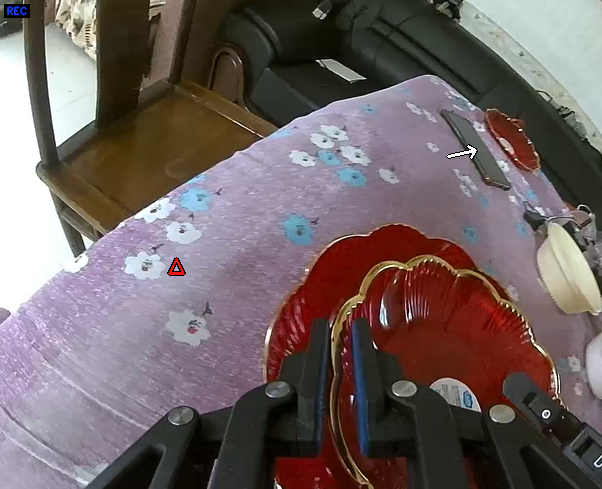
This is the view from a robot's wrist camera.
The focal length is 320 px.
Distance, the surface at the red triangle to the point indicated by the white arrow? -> My estimate is 17.5 inches.
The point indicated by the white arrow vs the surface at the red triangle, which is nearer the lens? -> The surface at the red triangle is the nearer one.
